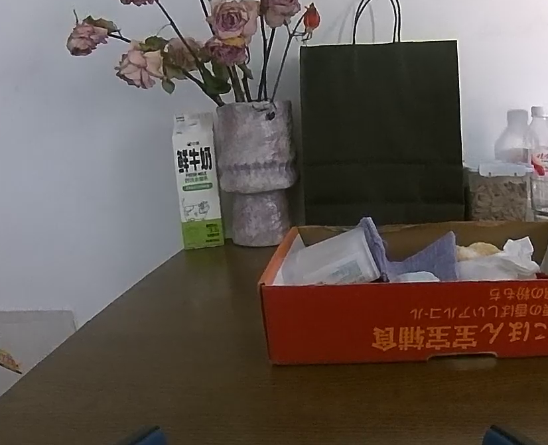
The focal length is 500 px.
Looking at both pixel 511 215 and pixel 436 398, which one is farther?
pixel 511 215

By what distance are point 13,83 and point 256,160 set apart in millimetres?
647

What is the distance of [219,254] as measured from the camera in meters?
0.817

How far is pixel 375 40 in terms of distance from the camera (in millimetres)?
838

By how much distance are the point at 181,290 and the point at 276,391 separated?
0.304 meters

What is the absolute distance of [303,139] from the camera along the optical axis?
2.586 ft

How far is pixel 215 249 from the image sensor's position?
848mm

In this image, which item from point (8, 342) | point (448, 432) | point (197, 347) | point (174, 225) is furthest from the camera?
point (8, 342)

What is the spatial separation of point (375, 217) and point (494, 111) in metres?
0.306

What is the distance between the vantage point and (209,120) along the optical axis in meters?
0.846

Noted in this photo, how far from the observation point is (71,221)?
1031mm

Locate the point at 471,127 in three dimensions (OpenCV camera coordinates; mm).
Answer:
(347, -180, 832)

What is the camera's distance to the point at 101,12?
928 mm

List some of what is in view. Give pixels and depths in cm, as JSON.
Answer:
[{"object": "orange box", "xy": [450, 320], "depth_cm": 36.7}]

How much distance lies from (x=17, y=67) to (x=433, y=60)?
87.7 centimetres

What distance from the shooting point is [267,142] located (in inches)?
31.33

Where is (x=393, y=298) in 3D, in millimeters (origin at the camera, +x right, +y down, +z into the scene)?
(92, 58, 371)

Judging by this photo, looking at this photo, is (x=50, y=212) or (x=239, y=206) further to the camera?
(x=50, y=212)
